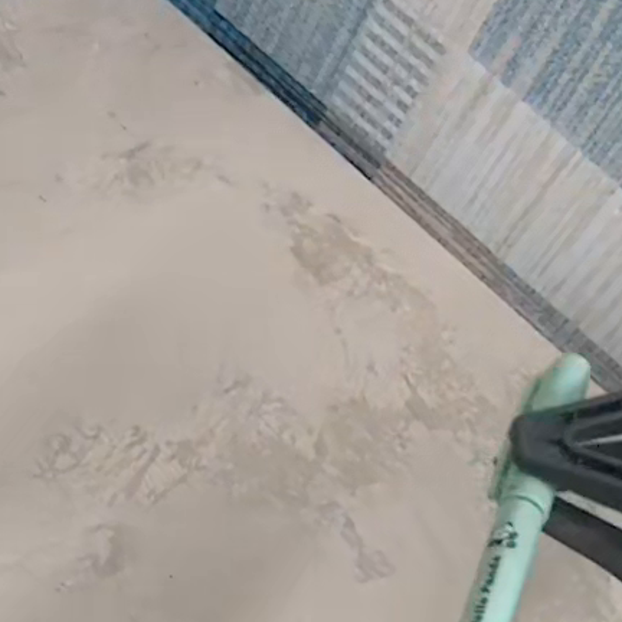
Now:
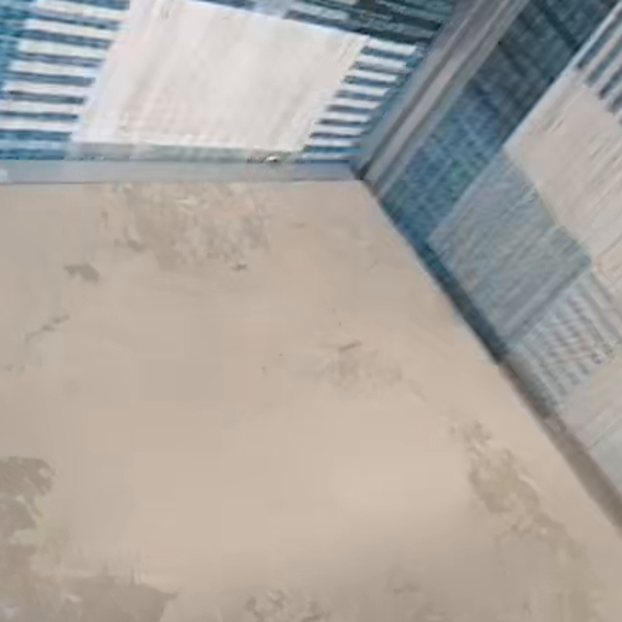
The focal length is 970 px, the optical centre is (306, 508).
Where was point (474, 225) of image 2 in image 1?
out of view
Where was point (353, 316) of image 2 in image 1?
[135, 114]
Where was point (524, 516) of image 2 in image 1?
[360, 278]
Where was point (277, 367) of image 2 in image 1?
[54, 192]
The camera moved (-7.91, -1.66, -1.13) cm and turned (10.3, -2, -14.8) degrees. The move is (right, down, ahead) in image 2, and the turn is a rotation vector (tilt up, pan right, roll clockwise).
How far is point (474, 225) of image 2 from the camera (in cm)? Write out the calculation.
In image 1: out of view, so can't triangulate
Depth by eye ≈ 90.7 cm
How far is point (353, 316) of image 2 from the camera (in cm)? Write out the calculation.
In image 1: (135, 114)
Lens distortion: small, but non-square pixels can throw off triangulation
Depth by eye ≈ 75.2 cm
